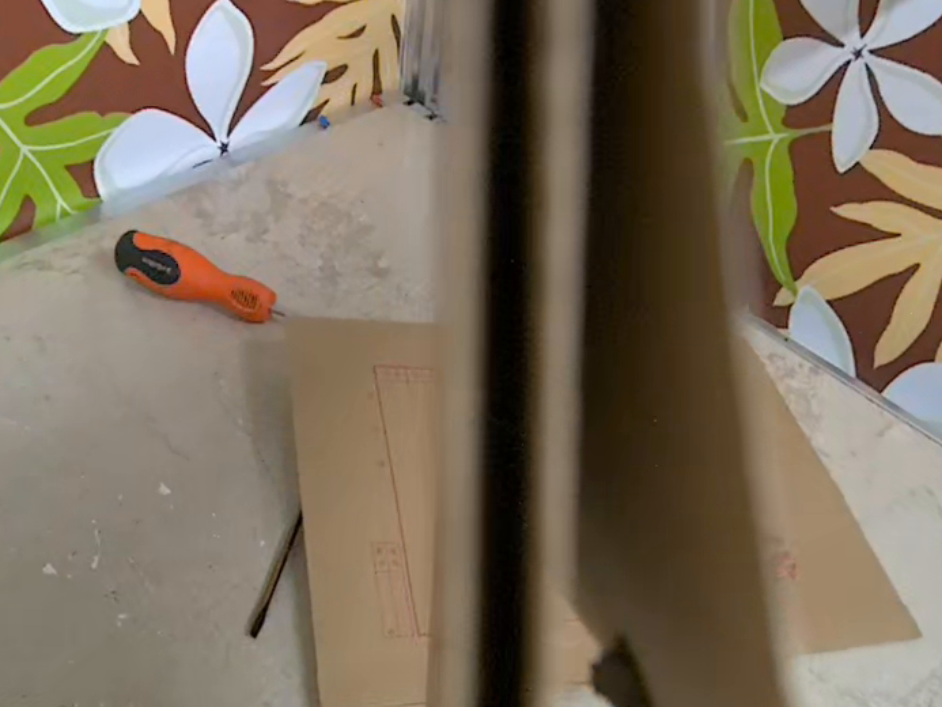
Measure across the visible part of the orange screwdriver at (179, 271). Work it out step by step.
Physical span: about 11.0 cm
Edges: (115, 250), (276, 304)
Span in the image = sqrt((276 - 115)^2 + (304 - 250)^2) = 170 px
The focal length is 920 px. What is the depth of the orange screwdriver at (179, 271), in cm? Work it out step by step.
Distance from the camera = focal length * physical span / span in the image = 920 * 11.0 / 170 = 59.5 cm
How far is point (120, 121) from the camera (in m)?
0.68
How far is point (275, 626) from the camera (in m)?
0.46
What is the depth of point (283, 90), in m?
0.79
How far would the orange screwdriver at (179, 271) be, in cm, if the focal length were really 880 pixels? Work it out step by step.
Distance from the camera = focal length * physical span / span in the image = 880 * 11.0 / 170 = 56.9 cm
